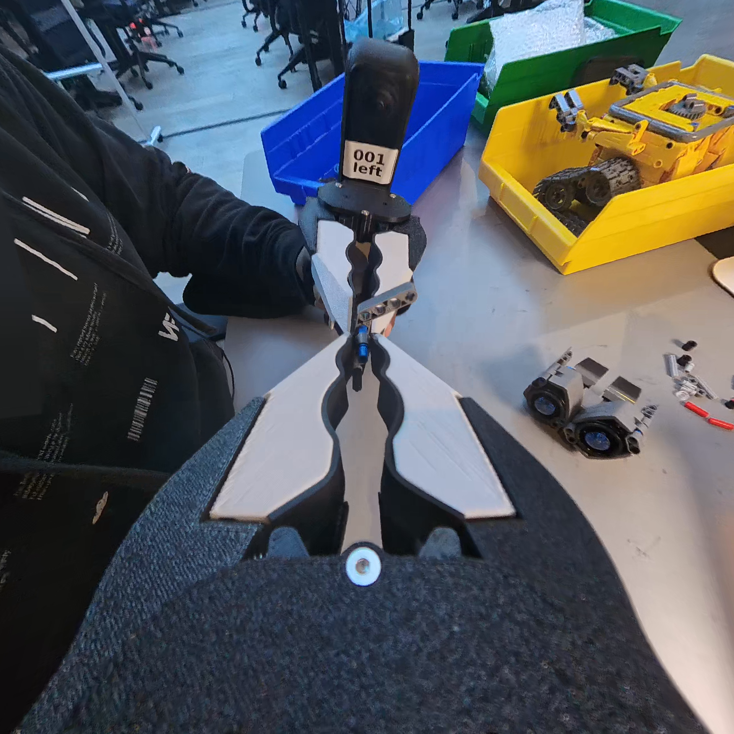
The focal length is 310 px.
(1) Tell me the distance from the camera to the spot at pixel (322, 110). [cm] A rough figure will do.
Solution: 49 centimeters
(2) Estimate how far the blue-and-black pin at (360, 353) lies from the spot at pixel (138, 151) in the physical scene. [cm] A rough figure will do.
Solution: 37 centimeters
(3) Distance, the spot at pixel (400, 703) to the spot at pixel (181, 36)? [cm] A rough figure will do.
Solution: 610 centimeters
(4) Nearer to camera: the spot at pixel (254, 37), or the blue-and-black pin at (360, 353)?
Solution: The blue-and-black pin at (360, 353)
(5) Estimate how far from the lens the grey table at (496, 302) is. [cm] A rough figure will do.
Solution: 36 centimeters
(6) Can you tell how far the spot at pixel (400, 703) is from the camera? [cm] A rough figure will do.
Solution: 4 centimeters
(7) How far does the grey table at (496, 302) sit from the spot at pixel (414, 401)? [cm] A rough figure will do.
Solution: 31 centimeters
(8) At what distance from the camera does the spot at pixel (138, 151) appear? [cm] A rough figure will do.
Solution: 32 centimeters
